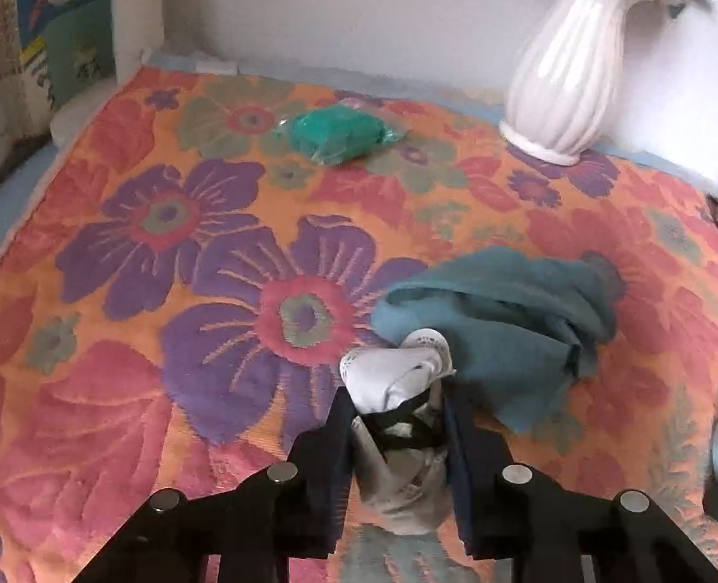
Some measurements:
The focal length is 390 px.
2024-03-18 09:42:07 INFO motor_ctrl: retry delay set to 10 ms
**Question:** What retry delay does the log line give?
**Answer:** 10 ms

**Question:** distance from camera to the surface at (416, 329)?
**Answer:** 13.3 cm.

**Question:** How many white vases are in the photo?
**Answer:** Just one

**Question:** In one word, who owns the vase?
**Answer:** Unknown

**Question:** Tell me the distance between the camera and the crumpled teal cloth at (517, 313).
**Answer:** 14.0 cm.

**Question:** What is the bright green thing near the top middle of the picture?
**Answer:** Something green in clear plastic wrapping

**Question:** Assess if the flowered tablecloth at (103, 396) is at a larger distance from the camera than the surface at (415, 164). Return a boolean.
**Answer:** False

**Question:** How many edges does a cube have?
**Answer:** A cube has twelve edges.

